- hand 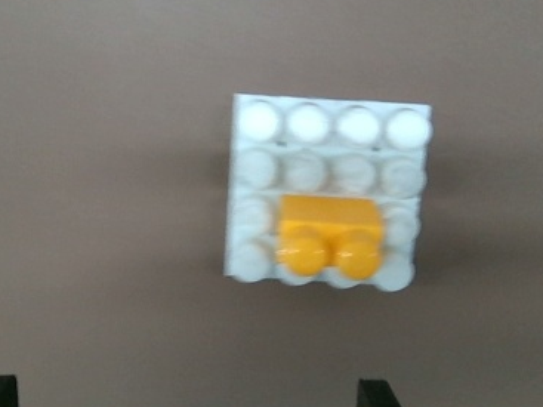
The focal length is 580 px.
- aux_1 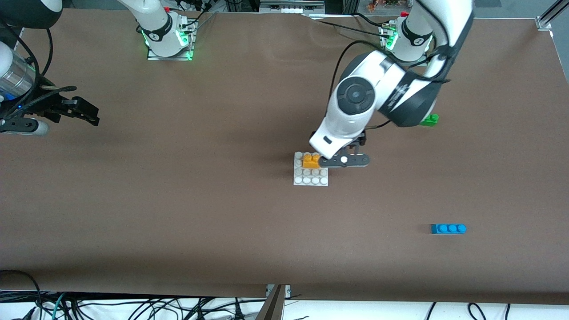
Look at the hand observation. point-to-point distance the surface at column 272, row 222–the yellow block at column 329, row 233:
4.7 cm
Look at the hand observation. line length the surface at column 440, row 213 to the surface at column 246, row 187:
13.8 cm
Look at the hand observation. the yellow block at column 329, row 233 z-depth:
35.7 cm
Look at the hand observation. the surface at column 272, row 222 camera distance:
38.8 cm
